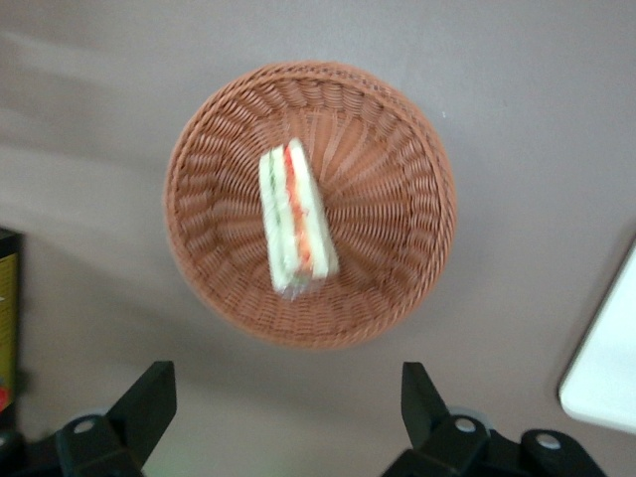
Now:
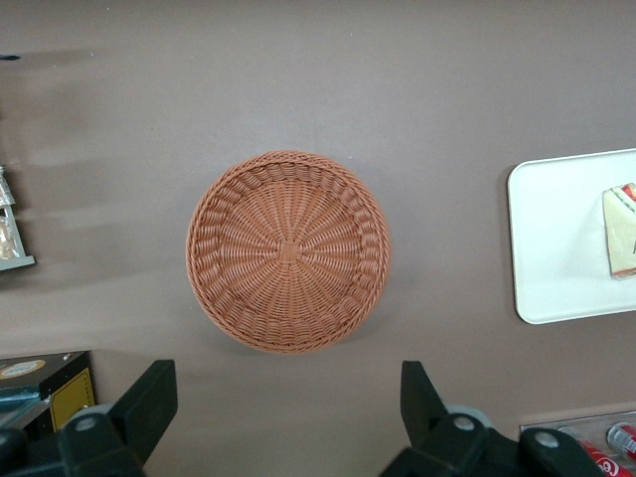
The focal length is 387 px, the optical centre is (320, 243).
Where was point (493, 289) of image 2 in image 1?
[543, 354]
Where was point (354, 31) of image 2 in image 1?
out of view
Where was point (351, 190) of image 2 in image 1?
[427, 164]
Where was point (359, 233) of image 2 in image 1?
[410, 223]
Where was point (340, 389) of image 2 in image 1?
[307, 389]
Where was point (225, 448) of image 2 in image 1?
hidden
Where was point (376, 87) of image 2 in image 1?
[529, 22]
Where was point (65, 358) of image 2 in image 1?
out of view
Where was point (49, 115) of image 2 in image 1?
out of view
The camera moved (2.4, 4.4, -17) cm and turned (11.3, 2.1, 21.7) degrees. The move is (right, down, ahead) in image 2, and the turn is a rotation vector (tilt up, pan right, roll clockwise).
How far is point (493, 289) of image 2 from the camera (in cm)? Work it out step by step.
In image 1: (543, 354)
Lens distortion: small
With the camera's turn undone = (543, 354) rotated by (-11.3, -2.1, -21.7) degrees = (577, 343)
Shift in x = 577 - 493 = 84 px
Pixels from centre = 577 - 320 = 257 px
Depth = (focal length × move right - pixels from centre × move ahead) / shift = (387 × 2.4 - 257 × (-17)) / 84 = (928.8 - (-4369)) / 84 = 5297.8 / 84 = 63.1 cm
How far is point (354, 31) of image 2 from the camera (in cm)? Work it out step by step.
In image 1: out of view, so can't triangulate
Depth by eye ≈ 57.8 cm
